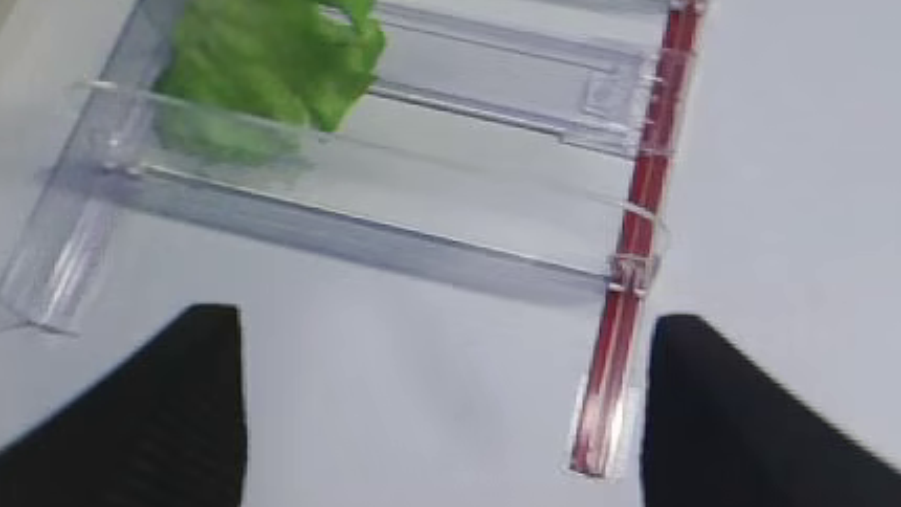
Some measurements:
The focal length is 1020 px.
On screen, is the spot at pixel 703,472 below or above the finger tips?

below

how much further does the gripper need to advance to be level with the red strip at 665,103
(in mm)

215

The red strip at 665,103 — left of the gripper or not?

no

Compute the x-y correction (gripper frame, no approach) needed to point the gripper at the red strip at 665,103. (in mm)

70 to the right and 42 down

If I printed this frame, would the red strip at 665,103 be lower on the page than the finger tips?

no

